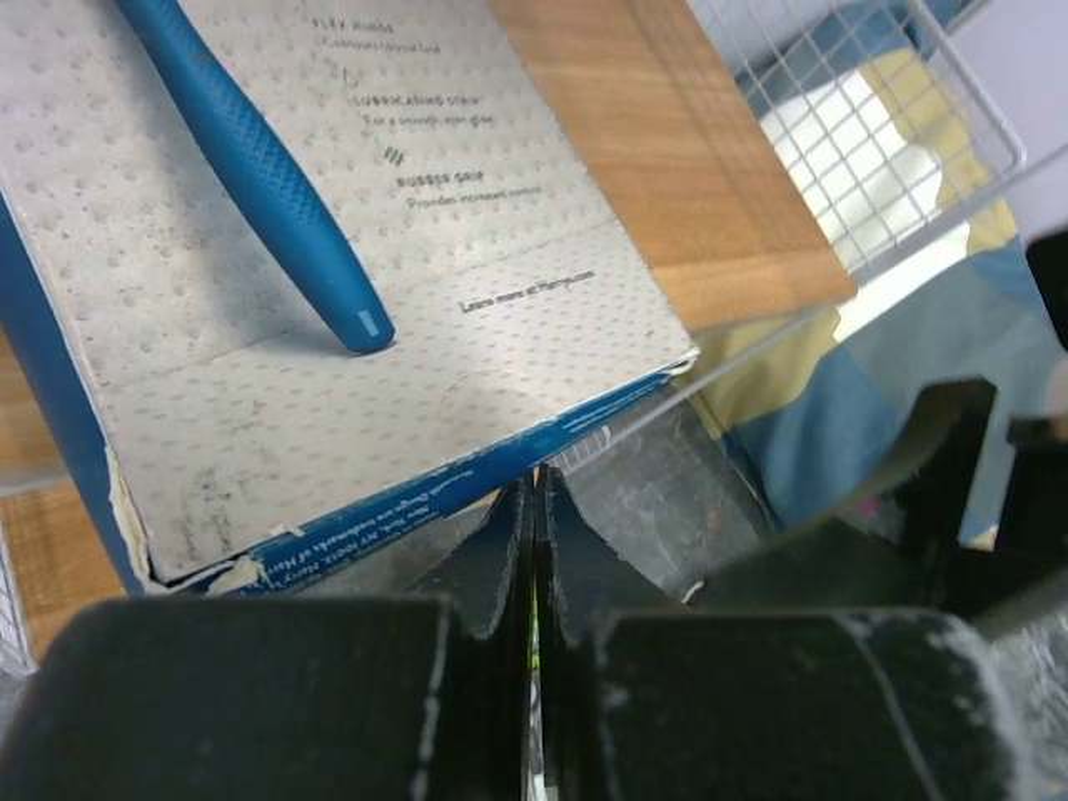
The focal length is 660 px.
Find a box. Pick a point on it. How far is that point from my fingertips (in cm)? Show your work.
Where the fingertips would meet: at (536, 484), depth ≈ 14.9 cm
Box: at (242, 454), depth ≈ 9.4 cm
Forward = object depth - fingertip depth = 9.4 - 14.9 = -5.5 cm
Right of the fingertips ≈ -4.2 cm
Down from the fingertips ≈ -1.1 cm
Straight-line distance = sqrt(forward^2 + right^2 + down^2) = sqrt((-5.5)^2 + (-4.2)^2 + (-1.1)^2) = 7.0 cm
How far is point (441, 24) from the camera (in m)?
0.149
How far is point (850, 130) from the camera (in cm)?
50.2
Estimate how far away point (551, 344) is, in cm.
12.5
